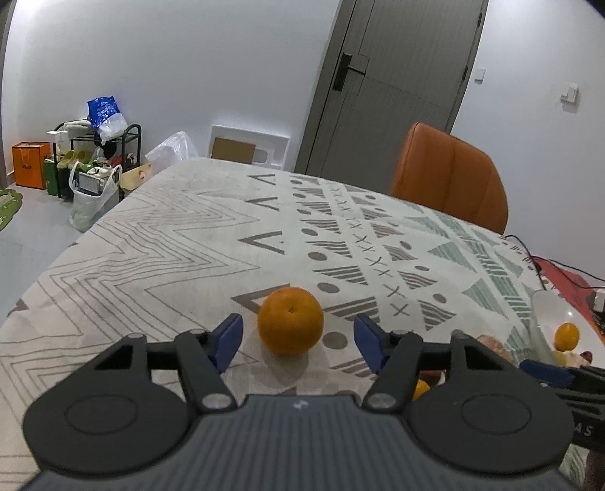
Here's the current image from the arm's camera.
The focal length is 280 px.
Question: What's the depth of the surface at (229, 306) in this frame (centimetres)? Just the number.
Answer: 18.8

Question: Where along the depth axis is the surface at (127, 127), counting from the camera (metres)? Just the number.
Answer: 1.286

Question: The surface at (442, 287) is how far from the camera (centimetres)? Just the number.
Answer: 27.6

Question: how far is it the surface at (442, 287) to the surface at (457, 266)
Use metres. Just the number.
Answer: 0.075

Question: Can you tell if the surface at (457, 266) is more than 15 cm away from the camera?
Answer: yep

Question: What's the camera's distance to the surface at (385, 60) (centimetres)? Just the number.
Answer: 127.7

